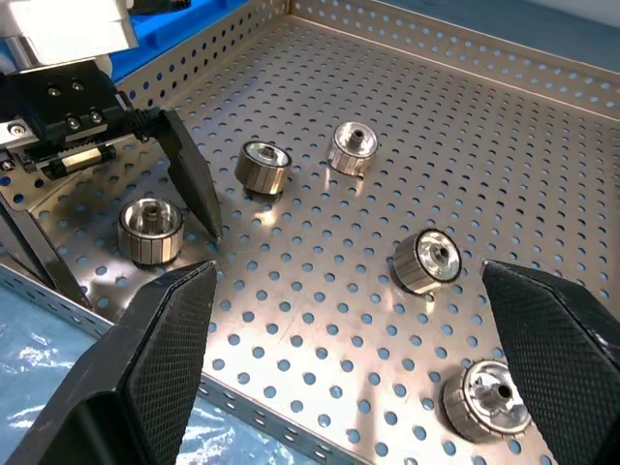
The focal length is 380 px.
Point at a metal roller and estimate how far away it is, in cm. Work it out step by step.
Pixel: (149, 222)
Opposite edges: (151, 199), (151, 264)
Span in the image = 264 − 199 = 65 px
Real span ≈ 4.0 cm
Depth = focal length × real span ÷ span in the image = 380 × 4.0 ÷ 65 = 23.4 cm
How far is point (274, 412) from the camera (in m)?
0.155
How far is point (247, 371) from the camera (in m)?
0.197
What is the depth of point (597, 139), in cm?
36.6
